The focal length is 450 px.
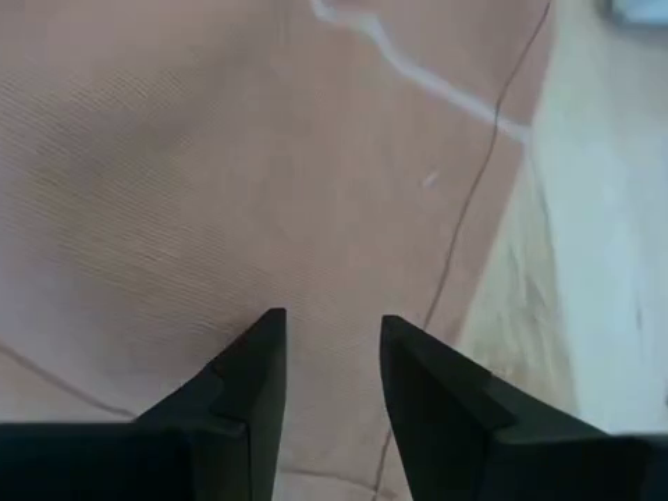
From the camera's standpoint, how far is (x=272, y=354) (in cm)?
7.9

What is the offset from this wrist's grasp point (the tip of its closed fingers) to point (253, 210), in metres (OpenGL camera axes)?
(-0.024, 0.031, -0.023)

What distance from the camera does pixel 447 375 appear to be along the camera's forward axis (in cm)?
7.5

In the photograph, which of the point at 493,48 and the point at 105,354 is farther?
the point at 493,48

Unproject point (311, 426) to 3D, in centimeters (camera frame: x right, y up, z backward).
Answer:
(-0.7, -5.5, -13.9)

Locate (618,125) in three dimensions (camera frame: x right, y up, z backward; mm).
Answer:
(113, 50, -189)

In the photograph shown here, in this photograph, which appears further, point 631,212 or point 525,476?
point 631,212

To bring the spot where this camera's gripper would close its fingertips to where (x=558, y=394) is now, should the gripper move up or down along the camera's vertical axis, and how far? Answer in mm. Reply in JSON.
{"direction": "down", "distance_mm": 35}

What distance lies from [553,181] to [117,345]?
161 mm

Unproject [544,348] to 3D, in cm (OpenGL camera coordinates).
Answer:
(7.8, -3.6, -17.4)

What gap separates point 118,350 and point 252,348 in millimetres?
59

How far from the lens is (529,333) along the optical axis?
0.171 metres

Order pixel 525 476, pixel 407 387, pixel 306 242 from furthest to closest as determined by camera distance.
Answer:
pixel 306 242 → pixel 407 387 → pixel 525 476

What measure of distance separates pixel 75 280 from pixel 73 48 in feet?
0.204

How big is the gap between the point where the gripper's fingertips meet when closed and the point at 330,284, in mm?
34

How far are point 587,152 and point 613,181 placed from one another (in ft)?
0.055

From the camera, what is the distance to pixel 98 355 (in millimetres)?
116

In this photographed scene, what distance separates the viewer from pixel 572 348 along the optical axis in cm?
17.9

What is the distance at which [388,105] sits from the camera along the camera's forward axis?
15.1cm

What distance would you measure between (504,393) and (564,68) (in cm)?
15.4

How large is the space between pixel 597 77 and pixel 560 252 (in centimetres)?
7.1

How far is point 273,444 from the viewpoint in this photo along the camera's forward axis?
0.079 metres

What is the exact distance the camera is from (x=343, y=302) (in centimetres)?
14.4

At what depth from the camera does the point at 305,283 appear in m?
0.139

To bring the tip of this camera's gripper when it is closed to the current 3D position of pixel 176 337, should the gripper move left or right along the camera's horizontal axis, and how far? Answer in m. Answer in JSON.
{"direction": "left", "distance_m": 0.045}

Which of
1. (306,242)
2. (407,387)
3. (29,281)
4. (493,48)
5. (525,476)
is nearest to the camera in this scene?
(525,476)

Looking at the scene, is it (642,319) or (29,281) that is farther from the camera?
(642,319)
